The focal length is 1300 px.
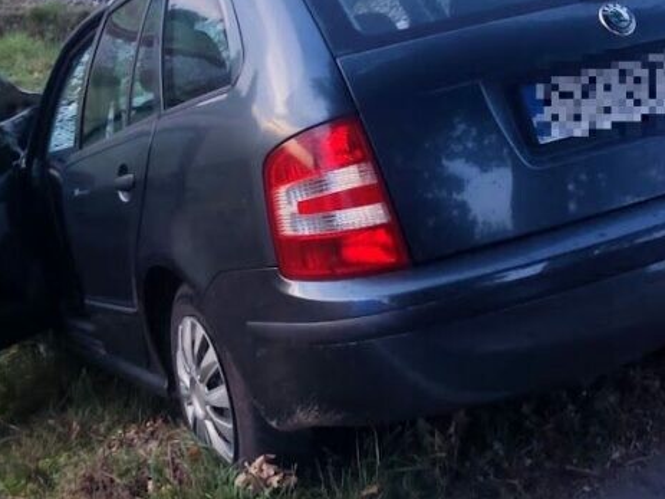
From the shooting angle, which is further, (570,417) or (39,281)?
(39,281)

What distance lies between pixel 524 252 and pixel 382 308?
0.38 meters

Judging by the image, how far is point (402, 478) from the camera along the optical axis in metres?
3.57

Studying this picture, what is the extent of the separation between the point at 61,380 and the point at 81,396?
0.25 m

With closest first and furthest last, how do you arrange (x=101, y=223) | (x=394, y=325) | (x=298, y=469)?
(x=394, y=325)
(x=298, y=469)
(x=101, y=223)

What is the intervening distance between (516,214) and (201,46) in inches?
44.0

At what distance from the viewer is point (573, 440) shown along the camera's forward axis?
3.82 meters

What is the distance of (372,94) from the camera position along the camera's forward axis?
3.12 metres

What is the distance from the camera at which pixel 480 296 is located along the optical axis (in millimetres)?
3088

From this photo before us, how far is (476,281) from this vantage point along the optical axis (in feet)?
10.1

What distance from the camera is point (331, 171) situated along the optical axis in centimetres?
311

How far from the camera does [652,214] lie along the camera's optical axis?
3.30m

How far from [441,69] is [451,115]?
12cm

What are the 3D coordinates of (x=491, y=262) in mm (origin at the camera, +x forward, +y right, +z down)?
(3130, 385, 31)

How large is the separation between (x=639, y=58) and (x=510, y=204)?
1.88 ft

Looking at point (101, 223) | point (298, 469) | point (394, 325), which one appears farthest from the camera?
point (101, 223)

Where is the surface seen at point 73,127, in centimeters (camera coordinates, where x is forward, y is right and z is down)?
(489, -96, -45)

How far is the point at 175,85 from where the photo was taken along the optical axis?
12.7ft

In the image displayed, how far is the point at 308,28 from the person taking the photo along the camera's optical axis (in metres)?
3.29

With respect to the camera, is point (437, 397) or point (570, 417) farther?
point (570, 417)

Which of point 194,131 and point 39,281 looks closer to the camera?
point 194,131

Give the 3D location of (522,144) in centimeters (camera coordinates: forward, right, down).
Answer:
(319, 47, -26)

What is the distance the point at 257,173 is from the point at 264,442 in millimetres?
788
